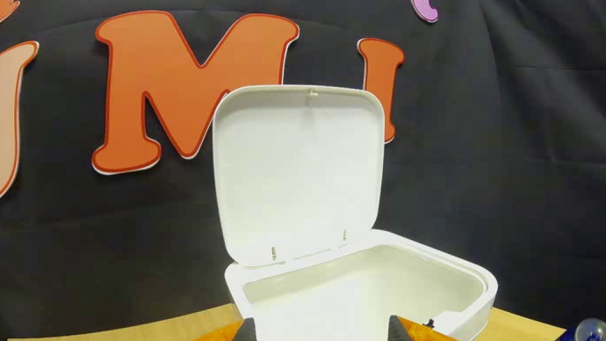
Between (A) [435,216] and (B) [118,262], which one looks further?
(A) [435,216]

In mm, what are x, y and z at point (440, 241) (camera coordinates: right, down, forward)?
(442, 249, 798)

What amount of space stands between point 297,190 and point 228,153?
0.082m

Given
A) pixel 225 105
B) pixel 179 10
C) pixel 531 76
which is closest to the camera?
pixel 225 105

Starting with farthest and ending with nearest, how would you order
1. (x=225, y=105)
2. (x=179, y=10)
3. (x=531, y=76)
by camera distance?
1. (x=531, y=76)
2. (x=179, y=10)
3. (x=225, y=105)

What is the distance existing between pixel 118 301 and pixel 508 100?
3.719ft

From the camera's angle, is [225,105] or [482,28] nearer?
[225,105]

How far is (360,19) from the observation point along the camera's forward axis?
0.543 meters

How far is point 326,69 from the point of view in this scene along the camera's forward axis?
1.759 feet

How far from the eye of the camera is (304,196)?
0.934 ft

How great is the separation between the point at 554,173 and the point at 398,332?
79.2 cm

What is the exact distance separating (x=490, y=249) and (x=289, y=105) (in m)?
0.800

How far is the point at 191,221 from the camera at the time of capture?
1.585 ft

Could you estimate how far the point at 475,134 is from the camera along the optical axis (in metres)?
0.722

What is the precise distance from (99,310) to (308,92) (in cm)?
57.9

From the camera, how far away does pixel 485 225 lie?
708mm

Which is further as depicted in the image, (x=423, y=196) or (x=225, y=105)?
(x=423, y=196)

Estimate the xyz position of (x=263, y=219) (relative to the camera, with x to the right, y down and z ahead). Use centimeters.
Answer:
(-3.9, 5.3, 26.8)

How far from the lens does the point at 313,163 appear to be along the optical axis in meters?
0.283

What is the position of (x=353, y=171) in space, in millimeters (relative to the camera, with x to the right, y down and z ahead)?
(55, 1, 305)

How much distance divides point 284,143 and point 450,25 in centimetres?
78.9

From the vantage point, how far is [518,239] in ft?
2.051

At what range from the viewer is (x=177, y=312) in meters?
0.494
